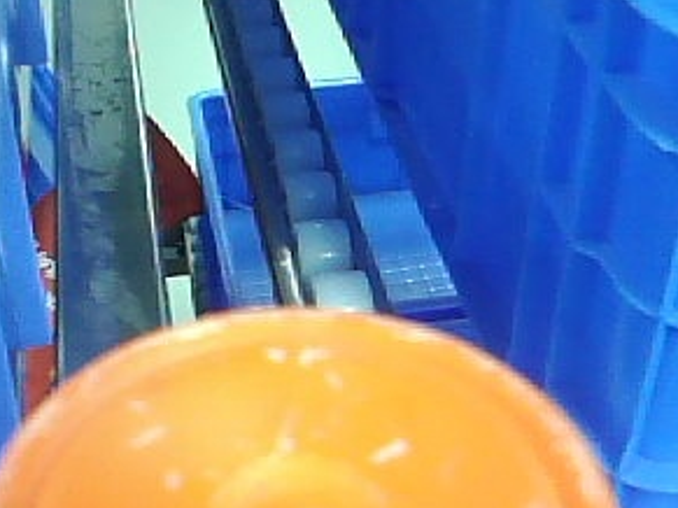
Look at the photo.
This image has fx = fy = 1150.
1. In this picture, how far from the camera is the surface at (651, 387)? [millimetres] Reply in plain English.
The camera sees the surface at (651, 387) at a depth of 308 millimetres.
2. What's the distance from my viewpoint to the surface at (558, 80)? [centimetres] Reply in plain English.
The camera sees the surface at (558, 80) at a depth of 32.4 centimetres.
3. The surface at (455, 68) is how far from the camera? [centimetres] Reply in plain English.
Along the camera's viewing axis, the surface at (455, 68) is 43.5 centimetres out.
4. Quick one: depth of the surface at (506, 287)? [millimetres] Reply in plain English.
The estimated depth of the surface at (506, 287) from the camera is 400 millimetres.
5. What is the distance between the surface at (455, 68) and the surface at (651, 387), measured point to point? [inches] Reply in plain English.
distance from the surface at (455, 68) to the surface at (651, 387) is roughly 6.6 inches
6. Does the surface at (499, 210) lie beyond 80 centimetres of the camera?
no
